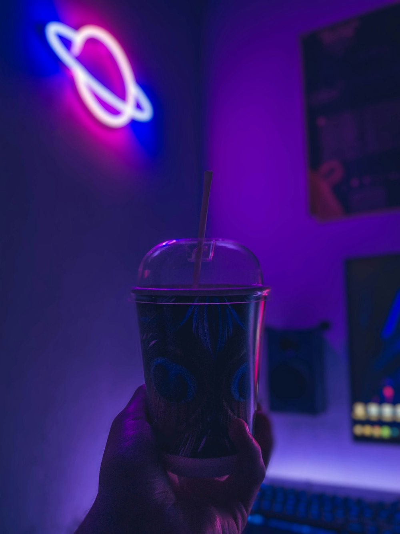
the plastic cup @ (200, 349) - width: 3.1 inches.
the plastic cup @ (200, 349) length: 6.3 inches.
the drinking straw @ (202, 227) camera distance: 16.4 inches.
